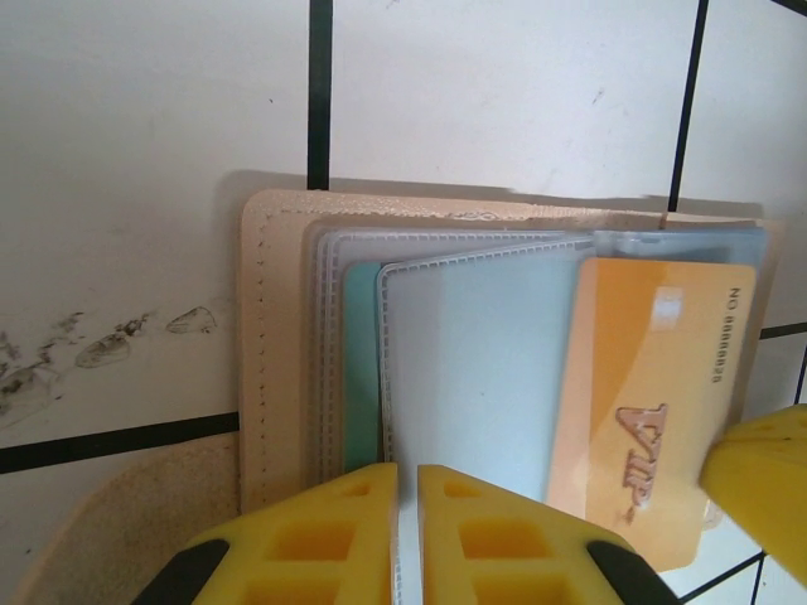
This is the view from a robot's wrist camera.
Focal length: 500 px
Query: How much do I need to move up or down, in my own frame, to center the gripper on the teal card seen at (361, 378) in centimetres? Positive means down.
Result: -2.1
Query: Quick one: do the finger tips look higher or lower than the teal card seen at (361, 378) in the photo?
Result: lower
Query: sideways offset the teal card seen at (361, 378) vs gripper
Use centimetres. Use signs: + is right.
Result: -0.9
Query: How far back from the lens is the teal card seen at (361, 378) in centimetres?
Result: 8.9
